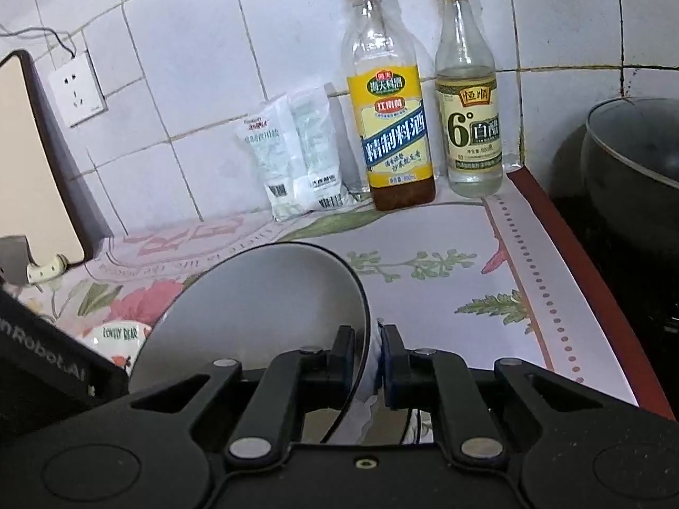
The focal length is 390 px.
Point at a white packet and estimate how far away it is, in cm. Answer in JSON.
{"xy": [291, 137], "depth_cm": 42.8}
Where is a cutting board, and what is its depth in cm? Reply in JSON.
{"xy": [37, 184], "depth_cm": 44.3}
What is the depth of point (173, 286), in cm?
41.2
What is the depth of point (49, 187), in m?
0.445
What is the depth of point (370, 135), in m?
0.397
